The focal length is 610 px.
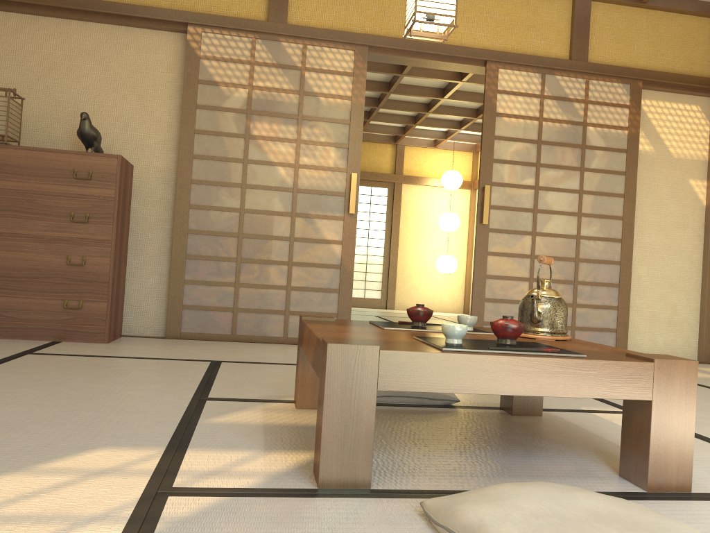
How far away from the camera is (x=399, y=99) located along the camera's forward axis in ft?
28.1

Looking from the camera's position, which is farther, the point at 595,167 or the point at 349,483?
the point at 595,167

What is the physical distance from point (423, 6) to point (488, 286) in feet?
7.62

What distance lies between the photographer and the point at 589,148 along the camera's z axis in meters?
4.89

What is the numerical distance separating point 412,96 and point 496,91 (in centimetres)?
329

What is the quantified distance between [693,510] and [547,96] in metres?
3.93

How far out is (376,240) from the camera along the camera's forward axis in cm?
1077

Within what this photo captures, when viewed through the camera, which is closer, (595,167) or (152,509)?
(152,509)

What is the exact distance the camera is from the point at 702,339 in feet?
16.8

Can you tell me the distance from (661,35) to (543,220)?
191 centimetres

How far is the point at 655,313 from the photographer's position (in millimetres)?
5087

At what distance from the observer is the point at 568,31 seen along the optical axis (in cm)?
499

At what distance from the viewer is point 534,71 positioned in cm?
482

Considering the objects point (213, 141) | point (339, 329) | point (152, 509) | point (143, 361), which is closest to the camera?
point (152, 509)

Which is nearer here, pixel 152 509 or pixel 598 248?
pixel 152 509

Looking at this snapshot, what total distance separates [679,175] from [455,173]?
17.4 ft

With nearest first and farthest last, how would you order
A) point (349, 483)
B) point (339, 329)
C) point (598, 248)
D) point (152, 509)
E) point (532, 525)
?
point (532, 525), point (152, 509), point (349, 483), point (339, 329), point (598, 248)

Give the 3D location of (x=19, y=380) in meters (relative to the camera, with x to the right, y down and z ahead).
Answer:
(-1.39, 0.47, 2.54)

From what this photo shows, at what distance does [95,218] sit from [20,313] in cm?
73

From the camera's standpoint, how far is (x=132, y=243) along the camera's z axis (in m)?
4.45

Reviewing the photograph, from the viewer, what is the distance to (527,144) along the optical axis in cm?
482

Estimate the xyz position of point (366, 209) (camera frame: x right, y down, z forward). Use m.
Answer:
(0.20, -1.00, 10.74)

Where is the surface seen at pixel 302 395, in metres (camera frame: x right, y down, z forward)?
(-0.20, 0.49, 2.34)
